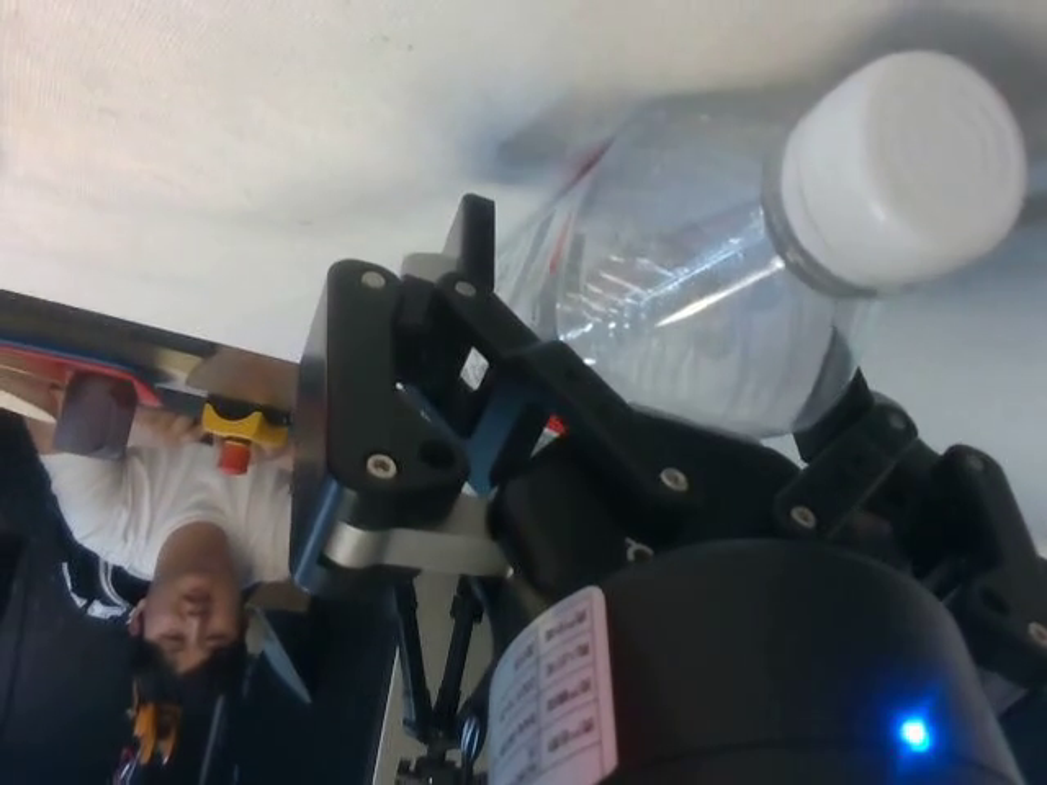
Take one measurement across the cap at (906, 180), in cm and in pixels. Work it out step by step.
Actual size ≈ 3.3 cm
Endpoints: (853, 73), (951, 271)
Apparent size = √((951 - 853)² + (271 - 73)²) = 221 px
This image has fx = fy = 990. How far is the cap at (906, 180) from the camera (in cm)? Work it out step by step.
Distance from the camera = focal length · actual size / apparent size = 990 · 3.3 / 221 = 14.8 cm
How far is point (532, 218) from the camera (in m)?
0.275
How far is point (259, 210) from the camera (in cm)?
31.6
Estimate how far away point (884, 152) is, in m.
0.145
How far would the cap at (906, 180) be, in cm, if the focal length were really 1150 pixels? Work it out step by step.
Distance from the camera = focal length · actual size / apparent size = 1150 · 3.3 / 221 = 17.2 cm
